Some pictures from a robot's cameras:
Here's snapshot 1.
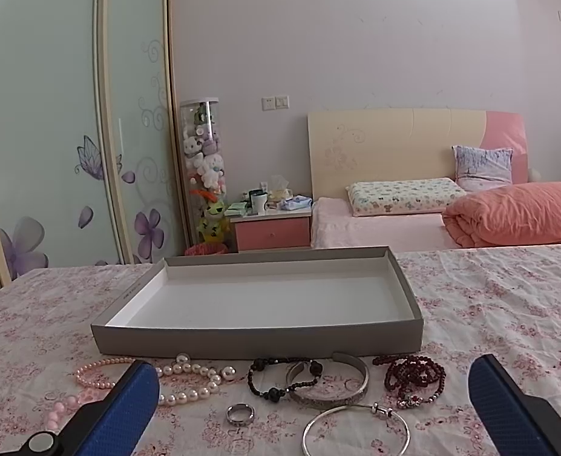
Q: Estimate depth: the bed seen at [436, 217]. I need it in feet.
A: 6
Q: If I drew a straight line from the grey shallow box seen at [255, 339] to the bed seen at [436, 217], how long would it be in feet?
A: 6
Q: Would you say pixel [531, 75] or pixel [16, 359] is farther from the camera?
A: pixel [531, 75]
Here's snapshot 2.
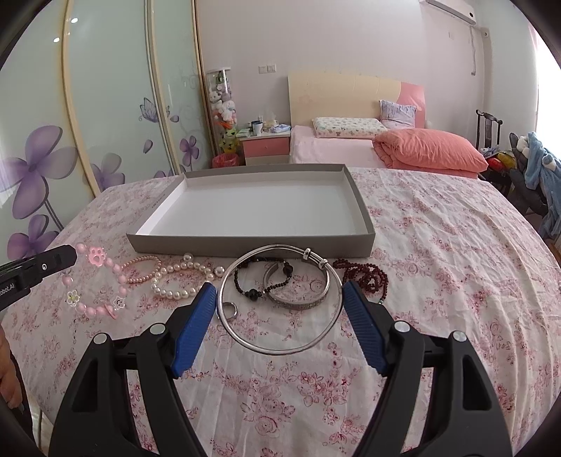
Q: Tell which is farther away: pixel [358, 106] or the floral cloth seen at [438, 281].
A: pixel [358, 106]
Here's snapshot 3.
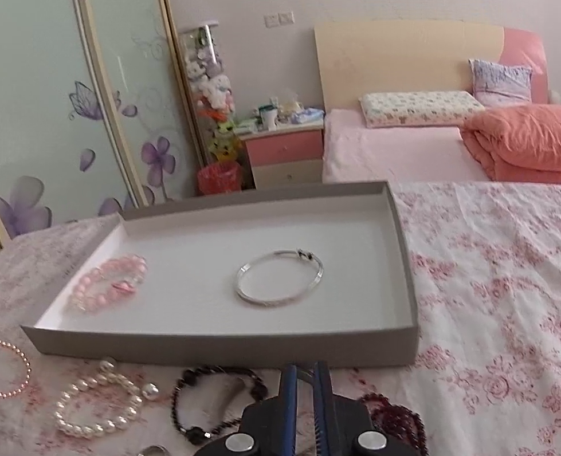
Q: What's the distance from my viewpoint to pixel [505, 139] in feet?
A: 3
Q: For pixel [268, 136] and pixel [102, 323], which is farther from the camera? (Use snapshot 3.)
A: pixel [268, 136]
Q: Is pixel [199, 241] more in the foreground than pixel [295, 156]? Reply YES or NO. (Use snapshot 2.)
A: YES
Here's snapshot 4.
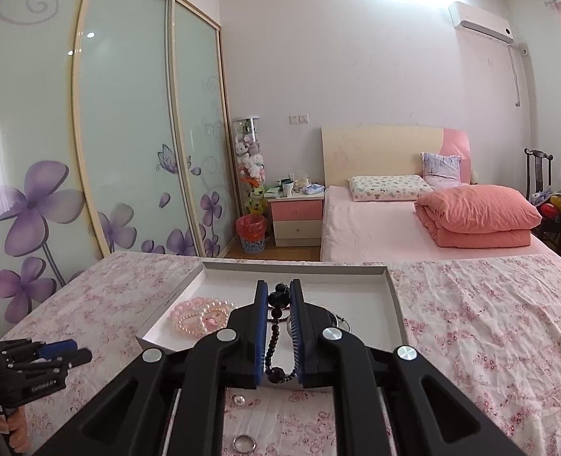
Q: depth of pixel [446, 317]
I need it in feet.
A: 1
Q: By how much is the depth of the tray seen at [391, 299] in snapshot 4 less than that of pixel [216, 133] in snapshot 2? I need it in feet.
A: 6
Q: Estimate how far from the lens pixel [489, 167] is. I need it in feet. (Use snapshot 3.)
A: 4
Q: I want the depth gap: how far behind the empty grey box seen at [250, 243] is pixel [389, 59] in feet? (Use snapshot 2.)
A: 4
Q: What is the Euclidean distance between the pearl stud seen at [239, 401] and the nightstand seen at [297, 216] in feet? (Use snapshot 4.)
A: 6
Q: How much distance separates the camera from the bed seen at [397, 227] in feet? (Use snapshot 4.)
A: 4
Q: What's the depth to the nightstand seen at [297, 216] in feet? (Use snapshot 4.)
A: 7
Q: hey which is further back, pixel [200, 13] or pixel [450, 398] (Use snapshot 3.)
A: pixel [200, 13]
